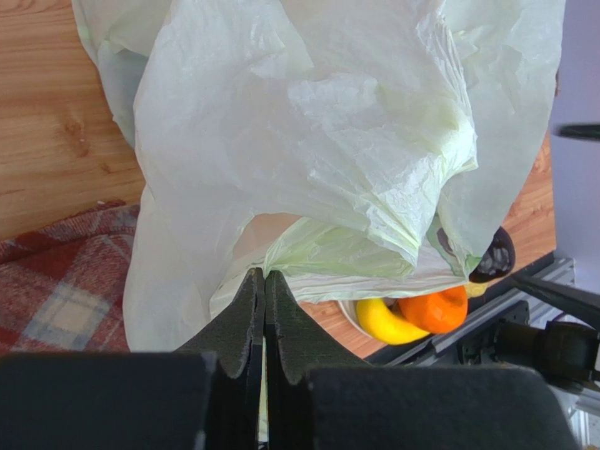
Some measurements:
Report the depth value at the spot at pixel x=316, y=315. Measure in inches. That's 17.1in.
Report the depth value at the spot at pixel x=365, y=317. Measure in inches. That's 16.9in.
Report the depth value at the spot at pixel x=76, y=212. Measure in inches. That's 11.3in.
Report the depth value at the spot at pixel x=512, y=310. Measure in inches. That's 26.7in.
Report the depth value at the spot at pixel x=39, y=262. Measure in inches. That's 9.5in.
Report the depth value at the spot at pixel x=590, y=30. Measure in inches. That's 28.8in.
